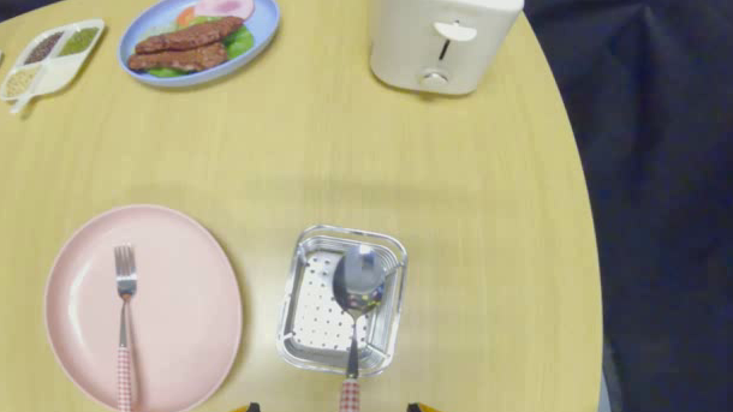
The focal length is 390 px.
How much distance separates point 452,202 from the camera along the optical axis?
1.156 feet

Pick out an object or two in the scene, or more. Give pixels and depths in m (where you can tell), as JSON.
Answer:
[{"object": "pink plate", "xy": [185, 298], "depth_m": 0.291}, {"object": "spoon", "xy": [351, 347]}, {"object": "toaster", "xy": [442, 11], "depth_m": 0.268}, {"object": "fork", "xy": [125, 335], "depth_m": 0.265}, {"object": "wire cutlery holder", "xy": [310, 317]}]

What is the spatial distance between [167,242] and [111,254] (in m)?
0.061

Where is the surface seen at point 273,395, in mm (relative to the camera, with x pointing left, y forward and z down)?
(78, 279, 180)

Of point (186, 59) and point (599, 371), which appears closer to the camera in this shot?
point (599, 371)

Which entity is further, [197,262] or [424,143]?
[424,143]

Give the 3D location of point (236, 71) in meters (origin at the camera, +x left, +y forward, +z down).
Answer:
(0.139, 0.383, -0.172)

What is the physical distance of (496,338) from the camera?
1.018ft

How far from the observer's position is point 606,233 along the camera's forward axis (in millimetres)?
854

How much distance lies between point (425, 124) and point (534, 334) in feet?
0.837

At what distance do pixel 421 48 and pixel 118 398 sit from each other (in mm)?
440

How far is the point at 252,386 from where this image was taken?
280mm

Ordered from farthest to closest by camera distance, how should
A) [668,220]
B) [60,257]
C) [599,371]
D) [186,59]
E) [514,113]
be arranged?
[668,220]
[514,113]
[186,59]
[599,371]
[60,257]

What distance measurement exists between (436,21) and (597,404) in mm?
436

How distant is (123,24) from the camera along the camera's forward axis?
400 mm

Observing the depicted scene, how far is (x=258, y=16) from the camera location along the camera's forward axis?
1.327ft

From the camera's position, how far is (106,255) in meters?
0.291

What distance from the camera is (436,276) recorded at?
0.326 m
